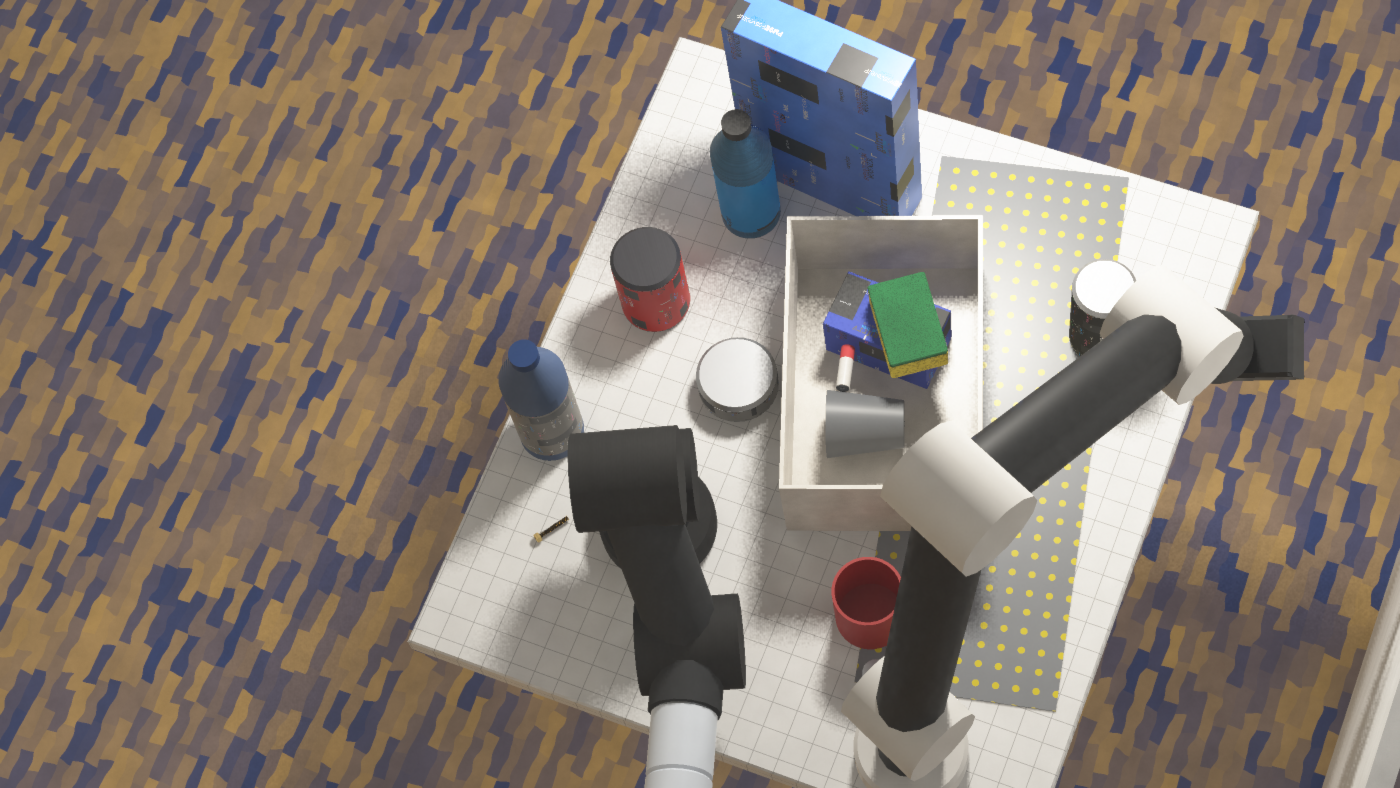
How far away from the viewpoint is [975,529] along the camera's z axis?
2230mm

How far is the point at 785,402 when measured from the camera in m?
2.821

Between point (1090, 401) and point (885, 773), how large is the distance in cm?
54.8

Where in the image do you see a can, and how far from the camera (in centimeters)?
(650, 279), 290.2 centimeters

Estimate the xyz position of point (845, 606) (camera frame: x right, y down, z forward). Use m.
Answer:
(0.147, 0.215, 2.853)

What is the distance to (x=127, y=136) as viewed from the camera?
414.9 cm

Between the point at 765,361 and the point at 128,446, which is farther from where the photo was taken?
the point at 128,446

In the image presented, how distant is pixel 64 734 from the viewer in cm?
379.4

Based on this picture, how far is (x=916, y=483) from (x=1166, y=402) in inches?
28.83

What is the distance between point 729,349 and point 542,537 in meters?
0.277

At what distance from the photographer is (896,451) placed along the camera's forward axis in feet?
9.564

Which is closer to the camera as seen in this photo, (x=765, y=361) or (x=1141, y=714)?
(x=765, y=361)

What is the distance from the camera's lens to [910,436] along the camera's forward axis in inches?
114.96

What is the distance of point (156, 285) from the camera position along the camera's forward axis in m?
4.048

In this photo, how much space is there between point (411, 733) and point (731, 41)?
130.4cm

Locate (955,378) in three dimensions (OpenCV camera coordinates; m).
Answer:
(0.267, -0.016, 2.941)

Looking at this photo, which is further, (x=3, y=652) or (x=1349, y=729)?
(x=3, y=652)

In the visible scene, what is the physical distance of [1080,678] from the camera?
2807mm
